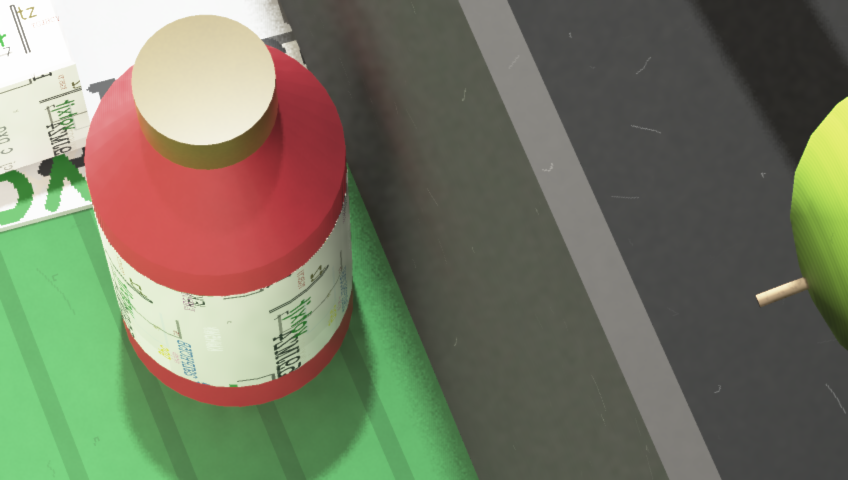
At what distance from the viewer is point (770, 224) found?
2.453 ft

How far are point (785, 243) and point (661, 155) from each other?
3.8 centimetres

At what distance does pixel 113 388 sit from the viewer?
29.02 inches

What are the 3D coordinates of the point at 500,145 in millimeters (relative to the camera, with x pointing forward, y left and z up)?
(539, -14, 17)

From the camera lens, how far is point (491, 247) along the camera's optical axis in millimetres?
588

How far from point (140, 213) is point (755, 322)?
0.558 feet

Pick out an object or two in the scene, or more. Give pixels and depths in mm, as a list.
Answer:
- bottle (224, 213): 643 mm

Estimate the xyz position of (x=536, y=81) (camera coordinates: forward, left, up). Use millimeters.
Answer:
(523, -20, 28)

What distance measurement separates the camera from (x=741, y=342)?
2.415ft

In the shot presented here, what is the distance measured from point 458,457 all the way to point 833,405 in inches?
3.61

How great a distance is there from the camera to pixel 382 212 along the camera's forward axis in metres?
0.725

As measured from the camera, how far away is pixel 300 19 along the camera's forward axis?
2.450 feet

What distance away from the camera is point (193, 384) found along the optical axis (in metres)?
0.725

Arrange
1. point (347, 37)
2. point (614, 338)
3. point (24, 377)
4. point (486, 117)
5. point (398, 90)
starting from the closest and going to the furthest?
point (614, 338) → point (486, 117) → point (398, 90) → point (347, 37) → point (24, 377)

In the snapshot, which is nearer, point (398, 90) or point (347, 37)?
point (398, 90)

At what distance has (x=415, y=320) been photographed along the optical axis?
28.98 inches

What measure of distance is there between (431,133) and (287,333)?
4.07 inches

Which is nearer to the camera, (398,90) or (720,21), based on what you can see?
(398,90)
